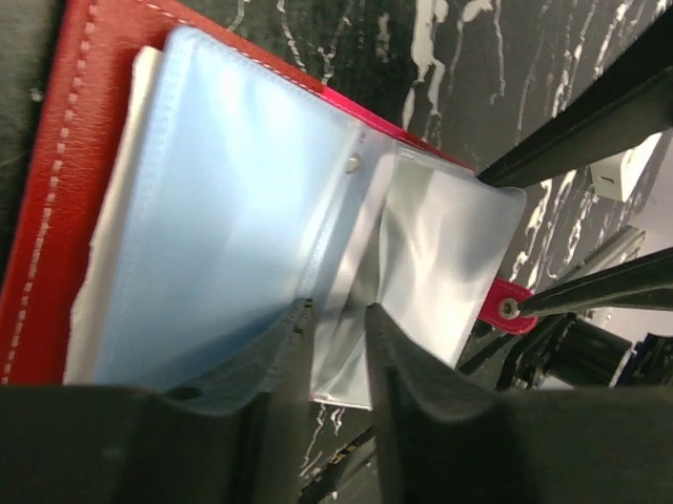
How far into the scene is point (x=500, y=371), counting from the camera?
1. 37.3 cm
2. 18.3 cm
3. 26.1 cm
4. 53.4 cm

1.

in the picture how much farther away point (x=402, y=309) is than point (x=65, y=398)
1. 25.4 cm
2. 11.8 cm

2.

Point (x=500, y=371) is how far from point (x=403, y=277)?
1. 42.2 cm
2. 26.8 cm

2.

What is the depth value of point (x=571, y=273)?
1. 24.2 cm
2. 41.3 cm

2.

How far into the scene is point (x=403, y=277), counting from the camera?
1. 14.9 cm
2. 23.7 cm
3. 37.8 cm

1.

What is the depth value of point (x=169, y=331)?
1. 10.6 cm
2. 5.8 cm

1.

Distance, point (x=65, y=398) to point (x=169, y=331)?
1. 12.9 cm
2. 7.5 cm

2.

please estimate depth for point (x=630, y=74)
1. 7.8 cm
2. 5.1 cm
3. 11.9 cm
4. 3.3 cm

3.

